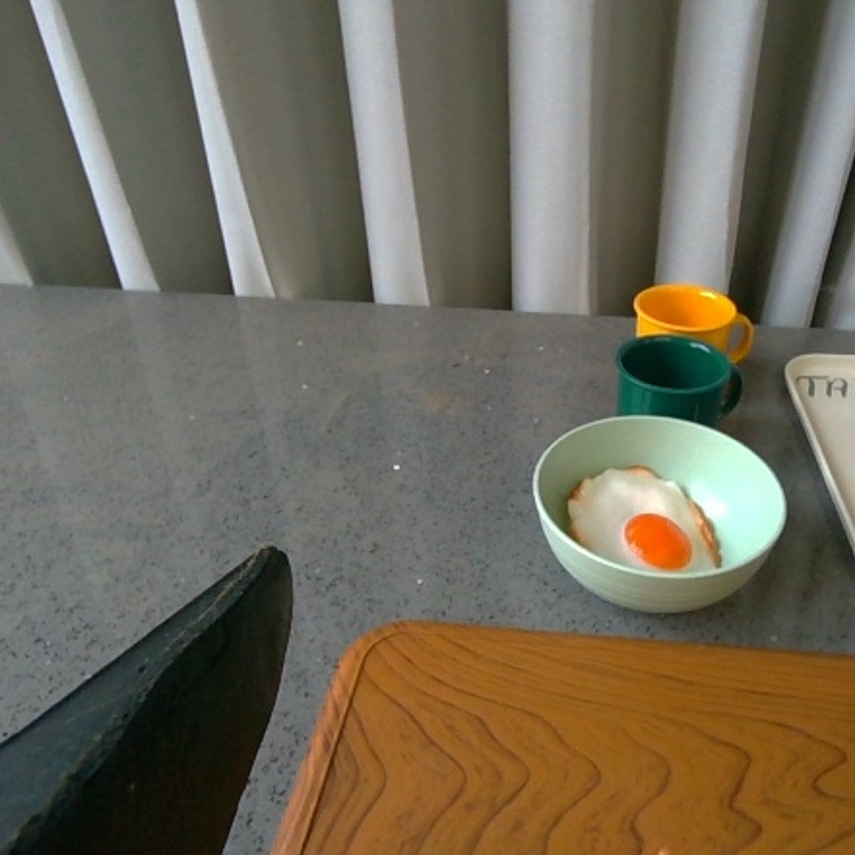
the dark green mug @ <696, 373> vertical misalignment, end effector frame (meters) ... down 0.169
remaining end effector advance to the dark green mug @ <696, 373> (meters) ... 0.389
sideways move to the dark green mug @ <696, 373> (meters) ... right 0.107
